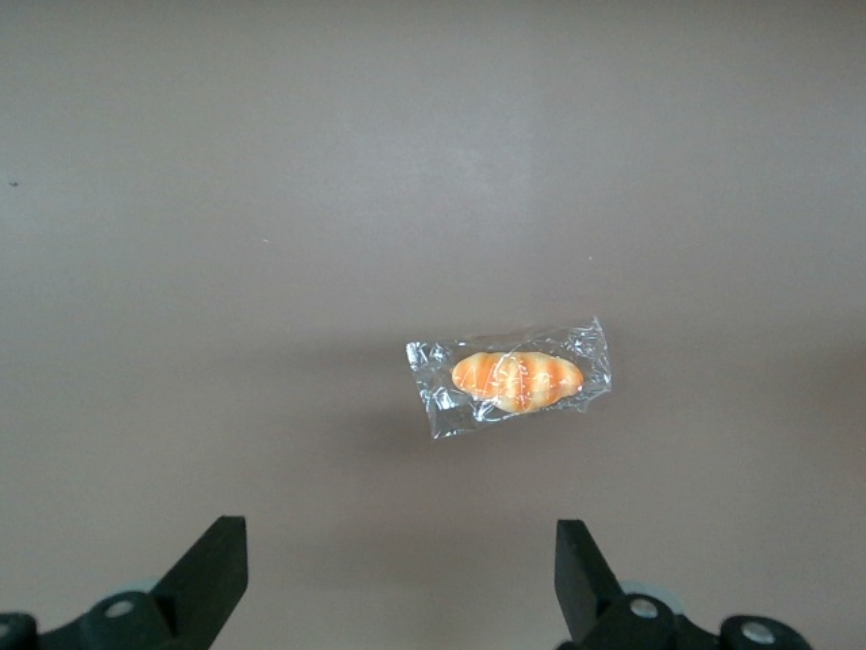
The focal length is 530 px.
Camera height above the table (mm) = 549
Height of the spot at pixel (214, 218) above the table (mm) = 0
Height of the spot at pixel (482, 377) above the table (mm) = 29
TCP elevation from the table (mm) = 397
